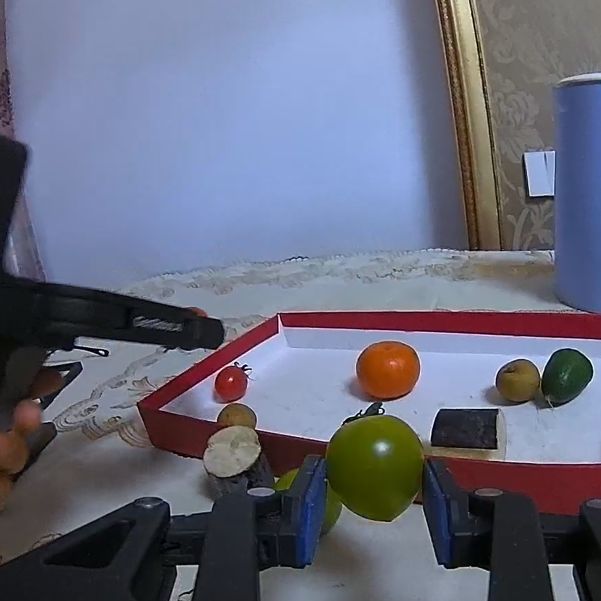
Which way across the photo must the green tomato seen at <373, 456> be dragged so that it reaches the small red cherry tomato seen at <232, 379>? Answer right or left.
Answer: left
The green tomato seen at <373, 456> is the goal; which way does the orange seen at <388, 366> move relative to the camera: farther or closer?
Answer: closer
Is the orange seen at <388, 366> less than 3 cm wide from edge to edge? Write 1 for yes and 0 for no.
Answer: 0
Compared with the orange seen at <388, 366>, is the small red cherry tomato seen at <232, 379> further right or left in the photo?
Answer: left
